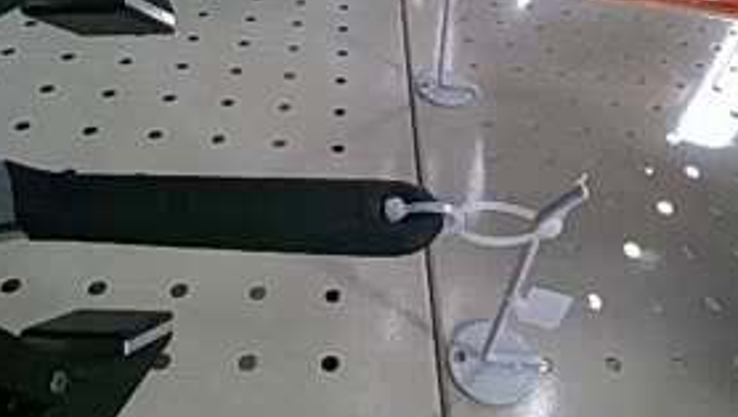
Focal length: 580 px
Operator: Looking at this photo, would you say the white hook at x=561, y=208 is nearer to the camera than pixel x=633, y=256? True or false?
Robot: true
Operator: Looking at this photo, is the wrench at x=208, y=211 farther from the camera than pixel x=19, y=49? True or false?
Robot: false
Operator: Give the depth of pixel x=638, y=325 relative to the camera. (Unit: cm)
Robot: 23.5 centimeters
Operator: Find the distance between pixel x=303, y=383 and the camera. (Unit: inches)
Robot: 8.1 inches
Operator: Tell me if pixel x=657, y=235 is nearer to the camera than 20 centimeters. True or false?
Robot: false
